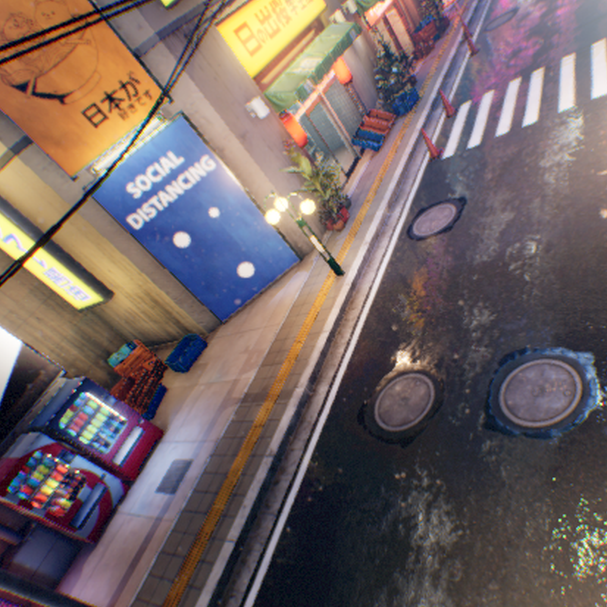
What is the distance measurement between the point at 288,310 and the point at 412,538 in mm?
6457

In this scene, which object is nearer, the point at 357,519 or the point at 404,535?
the point at 404,535

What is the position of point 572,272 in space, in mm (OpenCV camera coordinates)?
(4160, -471, 6806)

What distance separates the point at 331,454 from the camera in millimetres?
7327

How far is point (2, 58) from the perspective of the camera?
961cm

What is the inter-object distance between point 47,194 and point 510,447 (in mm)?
10591

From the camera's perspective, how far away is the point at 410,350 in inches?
310

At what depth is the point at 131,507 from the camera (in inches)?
369

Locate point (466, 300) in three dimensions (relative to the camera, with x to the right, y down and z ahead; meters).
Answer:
(2.86, -0.04, 7.87)

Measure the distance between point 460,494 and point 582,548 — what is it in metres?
1.47

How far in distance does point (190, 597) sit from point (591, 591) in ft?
17.4

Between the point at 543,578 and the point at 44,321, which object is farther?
the point at 44,321

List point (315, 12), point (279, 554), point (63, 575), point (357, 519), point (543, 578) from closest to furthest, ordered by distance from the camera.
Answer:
point (543, 578) → point (357, 519) → point (279, 554) → point (63, 575) → point (315, 12)

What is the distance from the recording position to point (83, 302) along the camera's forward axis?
13.6 meters

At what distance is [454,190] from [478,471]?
7.24 metres

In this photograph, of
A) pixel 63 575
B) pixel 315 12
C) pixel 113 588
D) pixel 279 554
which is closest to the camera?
pixel 279 554

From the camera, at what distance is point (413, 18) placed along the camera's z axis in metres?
21.0

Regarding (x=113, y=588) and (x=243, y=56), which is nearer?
(x=113, y=588)

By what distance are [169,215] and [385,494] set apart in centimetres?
806

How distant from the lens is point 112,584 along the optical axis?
8.11 m

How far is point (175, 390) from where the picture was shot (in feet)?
38.8

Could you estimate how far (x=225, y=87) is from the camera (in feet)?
37.1

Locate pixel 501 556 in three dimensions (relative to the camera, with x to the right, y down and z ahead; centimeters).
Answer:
(212, 269, 471)
